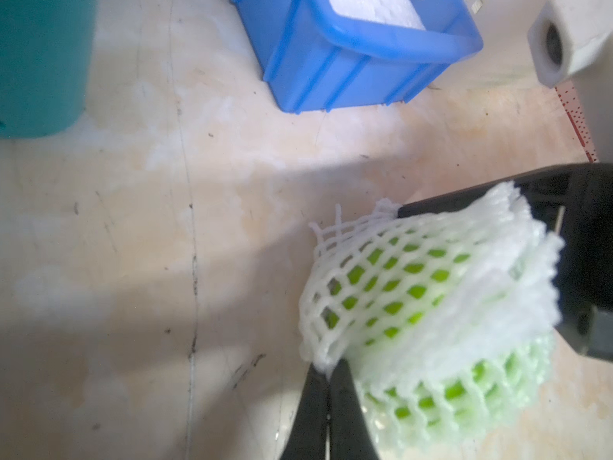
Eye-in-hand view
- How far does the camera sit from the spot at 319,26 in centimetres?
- about 9.5 cm
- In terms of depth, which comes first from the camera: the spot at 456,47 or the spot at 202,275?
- the spot at 202,275
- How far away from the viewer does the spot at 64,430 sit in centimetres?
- about 8.3 cm
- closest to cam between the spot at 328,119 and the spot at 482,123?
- the spot at 328,119
